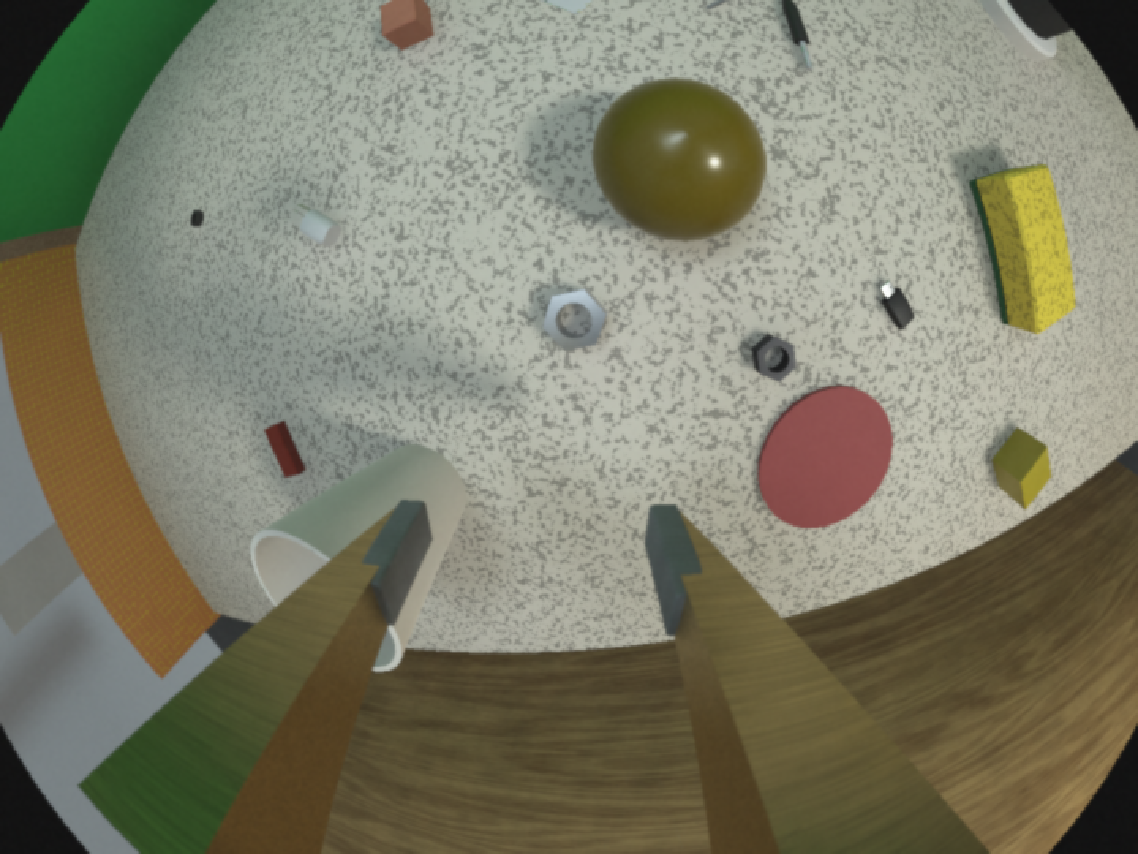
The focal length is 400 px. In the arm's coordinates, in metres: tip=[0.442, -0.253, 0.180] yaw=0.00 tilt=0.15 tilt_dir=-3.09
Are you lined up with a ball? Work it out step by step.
Ball: pixel (678, 158)
Going straight down, the gripper lands at: (578, 416)
Offset right in the image: about 0.038 m
Offset up in the image: about 0.111 m
Image right, in the arm's axes = (cos(yaw), sin(yaw)) = (cos(0.00), sin(0.00)) = (1.000, 0.000)
Image up, in the arm's axes = (-sin(yaw), cos(yaw)) = (0.000, 1.000)
Move = offset right * image right + offset up * image up = 0.038 * (1.000, 0.000) + 0.111 * (0.000, 1.000) = (0.038, 0.111) m
Target = tip + move = (0.442, -0.253) + (0.038, 0.111) = (0.480, -0.142) m
Length of the move = sqrt(0.038^2 + 0.111^2) = 0.117 m
Lined up (within 0.02 m)? 0.117 >= 0.02, so no
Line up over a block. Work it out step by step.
Block: pixel (285, 449)
Going straight down, the gripper lands at: (578, 416)
Offset right in the image: about -0.212 m
Offset up in the image: about -0.035 m
Image right, in the arm's axes = (cos(yaw), sin(yaw)) = (cos(0.00), sin(0.00)) = (1.000, 0.000)
Image up, in the arm's axes = (-sin(yaw), cos(yaw)) = (0.000, 1.000)
Move = offset right * image right + offset up * image up = -0.212 * (1.000, 0.000) + (-0.035) * (0.000, 1.000) = (-0.212, -0.035) m
Target = tip + move = (0.442, -0.253) + (-0.212, -0.035) = (0.230, -0.288) m
Length of the move = sqrt((-0.212)^2 + (-0.035)^2) = 0.215 m
Lined up before the move (within 0.02 m)? 0.215 >= 0.02, so no
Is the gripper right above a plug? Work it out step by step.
Plug: pixel (896, 306)
Going straight down, the gripper lands at: (578, 416)
Offset right in the image: about 0.164 m
Offset up in the image: about 0.075 m
Image right, in the arm's axes = (cos(yaw), sin(yaw)) = (cos(0.00), sin(0.00)) = (1.000, 0.000)
Image up, in the arm's axes = (-sin(yaw), cos(yaw)) = (0.000, 1.000)
Move = offset right * image right + offset up * image up = 0.164 * (1.000, 0.000) + 0.075 * (0.000, 1.000) = (0.164, 0.075) m
Target = tip + move = (0.442, -0.253) + (0.164, 0.075) = (0.606, -0.178) m
Length of the move = sqrt(0.164^2 + 0.075^2) = 0.180 m
Lined up (within 0.02 m)? 0.180 >= 0.02, so no
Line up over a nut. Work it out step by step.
Nut: pixel (561, 331)
Going straight down, the gripper lands at: (578, 416)
Offset right in the image: about -0.007 m
Offset up in the image: about 0.045 m
Image right, in the arm's axes = (cos(yaw), sin(yaw)) = (cos(0.00), sin(0.00)) = (1.000, 0.000)
Image up, in the arm's axes = (-sin(yaw), cos(yaw)) = (0.000, 1.000)
Move = offset right * image right + offset up * image up = -0.007 * (1.000, 0.000) + 0.045 * (0.000, 1.000) = (-0.007, 0.045) m
Target = tip + move = (0.442, -0.253) + (-0.007, 0.045) = (0.435, -0.208) m
Length of the move = sqrt((-0.007)^2 + 0.045^2) = 0.046 m
Lined up before the move (within 0.02 m)? 0.046 >= 0.02, so no
